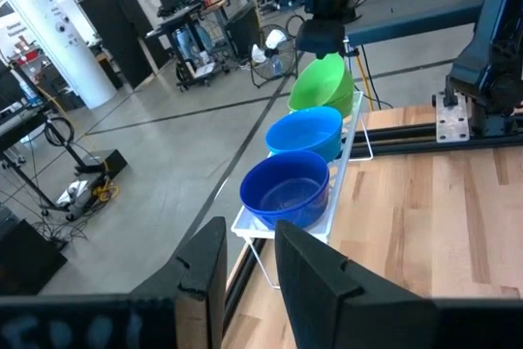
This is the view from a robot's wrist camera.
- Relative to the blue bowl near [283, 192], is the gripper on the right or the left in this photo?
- Left.
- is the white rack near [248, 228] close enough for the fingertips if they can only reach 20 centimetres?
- No.
